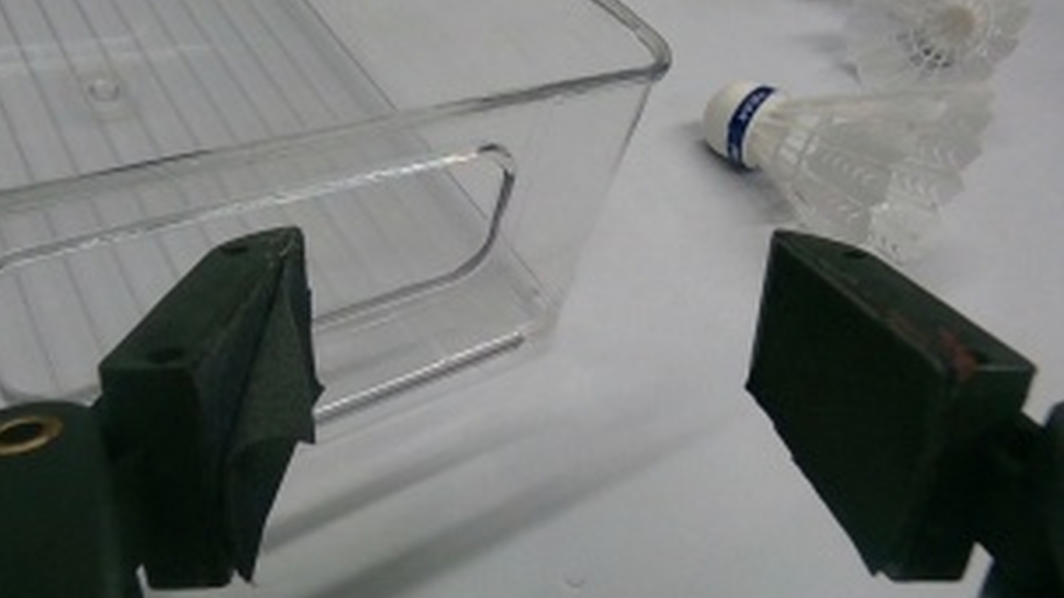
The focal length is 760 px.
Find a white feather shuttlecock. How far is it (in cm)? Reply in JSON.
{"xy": [936, 15], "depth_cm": 33.7}
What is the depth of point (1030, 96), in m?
0.35
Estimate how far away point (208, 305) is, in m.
0.09
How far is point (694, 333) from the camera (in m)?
0.20
